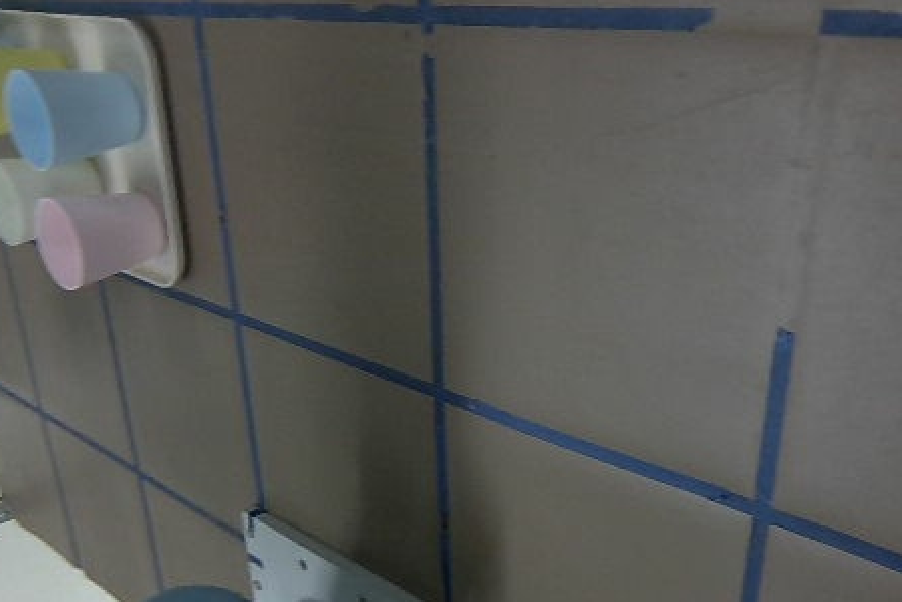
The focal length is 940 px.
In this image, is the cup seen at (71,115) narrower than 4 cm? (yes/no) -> no
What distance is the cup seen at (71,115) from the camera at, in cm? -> 72.5
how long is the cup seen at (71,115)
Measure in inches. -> 4.0
